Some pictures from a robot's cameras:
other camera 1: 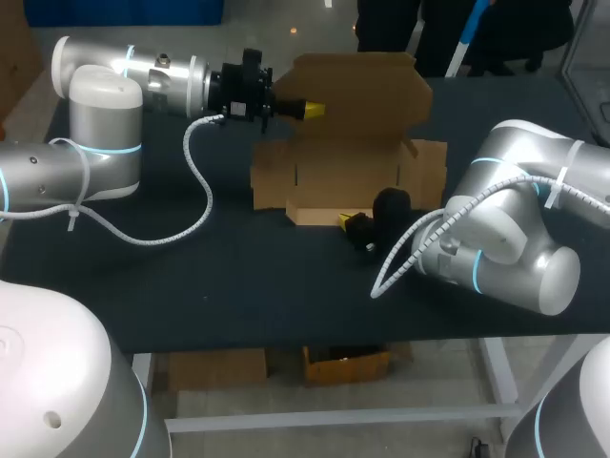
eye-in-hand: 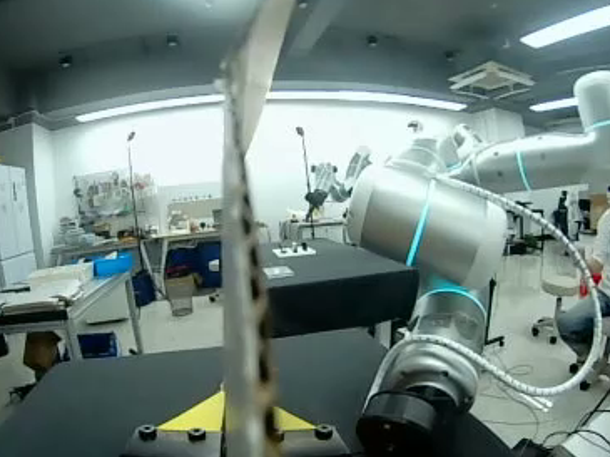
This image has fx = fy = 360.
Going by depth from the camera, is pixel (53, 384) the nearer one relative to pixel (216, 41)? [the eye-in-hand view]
yes
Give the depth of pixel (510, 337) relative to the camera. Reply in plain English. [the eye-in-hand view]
Roughly 2.21 m from the viewpoint.
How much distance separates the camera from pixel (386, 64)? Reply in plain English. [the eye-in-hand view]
Roughly 4.75 m.
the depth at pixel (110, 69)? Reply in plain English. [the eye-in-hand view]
3.76 m.
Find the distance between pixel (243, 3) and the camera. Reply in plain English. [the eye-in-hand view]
Depth: 3.33 m.
